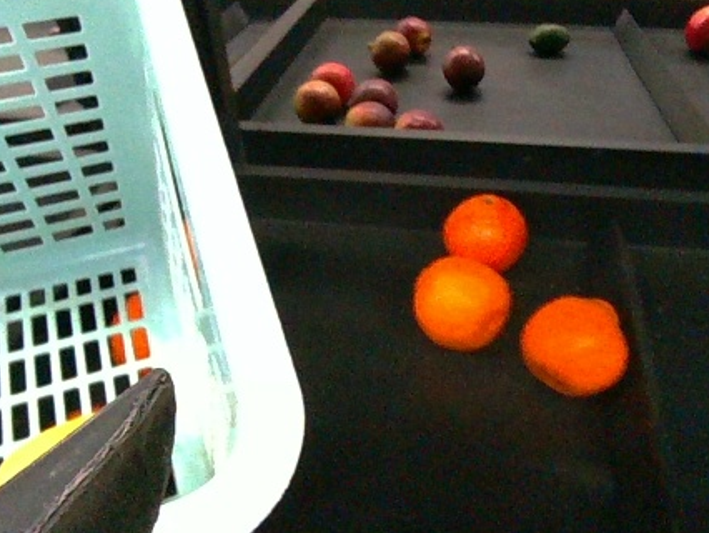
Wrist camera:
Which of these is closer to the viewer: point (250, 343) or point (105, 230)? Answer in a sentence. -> Out of point (250, 343) and point (105, 230), closest to the camera is point (250, 343).
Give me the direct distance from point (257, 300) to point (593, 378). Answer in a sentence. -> Measured point to point, point (257, 300) and point (593, 378) are 0.449 m apart.
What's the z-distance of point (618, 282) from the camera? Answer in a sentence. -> In this image, the depth of point (618, 282) is roughly 0.646 m.
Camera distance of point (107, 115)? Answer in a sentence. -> The distance from the camera to point (107, 115) is 0.362 m.
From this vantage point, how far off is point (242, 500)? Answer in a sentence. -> Looking through the camera, point (242, 500) is about 0.167 m away.
